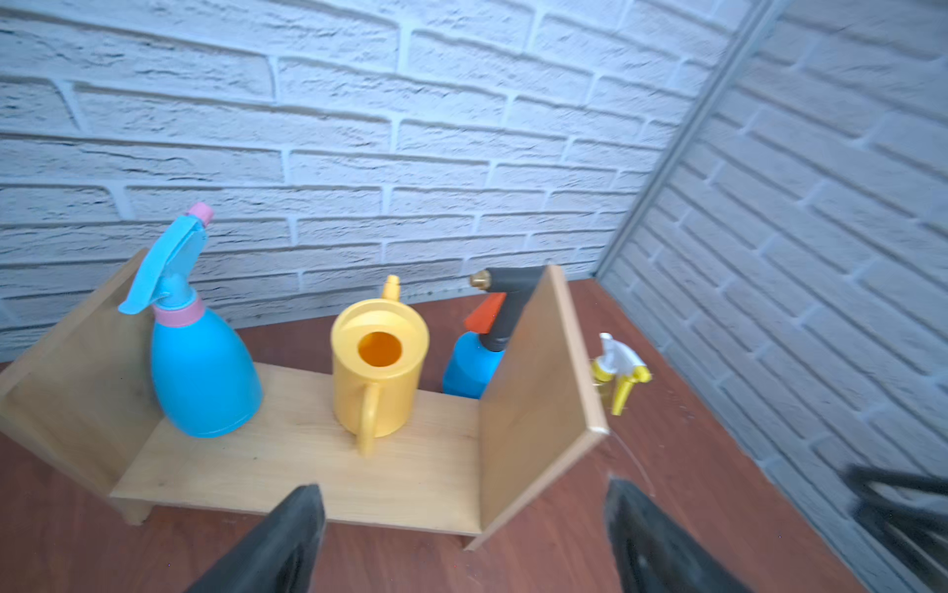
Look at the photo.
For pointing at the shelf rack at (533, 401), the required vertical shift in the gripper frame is down.
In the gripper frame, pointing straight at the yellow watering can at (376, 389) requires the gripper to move down.
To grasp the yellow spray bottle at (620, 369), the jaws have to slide right.
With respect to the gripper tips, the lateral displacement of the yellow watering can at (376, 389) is 81 mm left.
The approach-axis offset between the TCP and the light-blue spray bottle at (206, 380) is 172 mm.
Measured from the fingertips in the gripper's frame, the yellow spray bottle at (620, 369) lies 193 mm right, 167 mm down and 276 mm forward.
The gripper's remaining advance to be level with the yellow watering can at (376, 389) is 175 mm.
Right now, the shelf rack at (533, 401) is 192 mm from the gripper tips.
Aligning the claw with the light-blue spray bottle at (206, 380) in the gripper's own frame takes 230 mm left and 99 mm down.
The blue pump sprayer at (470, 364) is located 354 mm from the end effector's fingertips.
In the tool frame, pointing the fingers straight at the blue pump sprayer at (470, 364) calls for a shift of 5 mm right and 181 mm down.
